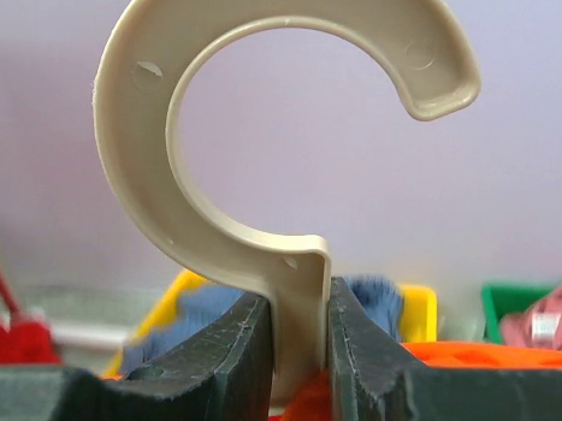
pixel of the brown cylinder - no brown cylinder in this image
